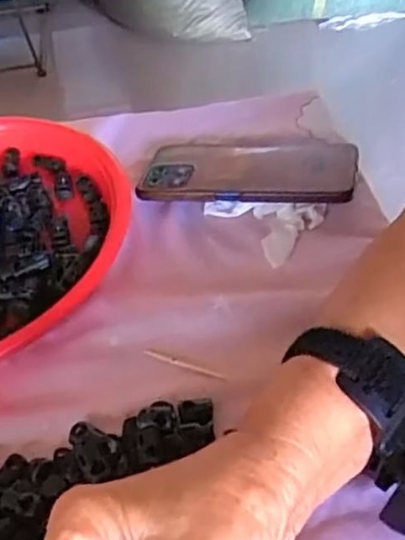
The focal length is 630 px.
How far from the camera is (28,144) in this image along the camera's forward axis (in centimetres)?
53.3

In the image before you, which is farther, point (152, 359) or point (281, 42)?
point (281, 42)

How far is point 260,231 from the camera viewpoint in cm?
46.1

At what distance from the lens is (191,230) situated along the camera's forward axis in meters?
0.472

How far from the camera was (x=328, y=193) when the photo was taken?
0.442 m

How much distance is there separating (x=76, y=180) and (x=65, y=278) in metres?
0.113

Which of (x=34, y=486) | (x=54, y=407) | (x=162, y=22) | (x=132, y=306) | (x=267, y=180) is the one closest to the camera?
(x=34, y=486)

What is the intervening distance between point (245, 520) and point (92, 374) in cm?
17.8

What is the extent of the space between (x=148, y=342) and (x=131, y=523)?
0.172m

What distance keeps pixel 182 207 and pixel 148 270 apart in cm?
6.6

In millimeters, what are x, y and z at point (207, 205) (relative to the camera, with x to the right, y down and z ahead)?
(4, -49, 473)

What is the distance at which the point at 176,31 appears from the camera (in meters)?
1.623

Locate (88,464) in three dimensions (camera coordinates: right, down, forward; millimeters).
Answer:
(-58, 100, 332)

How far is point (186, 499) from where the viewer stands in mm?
237

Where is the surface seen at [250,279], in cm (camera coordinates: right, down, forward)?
(3.3, 0.6, 42.7)

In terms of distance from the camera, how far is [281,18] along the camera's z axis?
164.3cm

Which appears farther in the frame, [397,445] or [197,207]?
[197,207]

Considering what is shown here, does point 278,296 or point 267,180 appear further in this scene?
point 267,180

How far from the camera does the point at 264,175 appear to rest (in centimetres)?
47.1

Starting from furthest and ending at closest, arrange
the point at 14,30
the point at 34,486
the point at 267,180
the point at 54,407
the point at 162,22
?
the point at 14,30
the point at 162,22
the point at 267,180
the point at 54,407
the point at 34,486

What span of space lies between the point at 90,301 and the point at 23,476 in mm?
117

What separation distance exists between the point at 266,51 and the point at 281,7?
4.93 inches

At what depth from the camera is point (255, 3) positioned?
5.374 ft
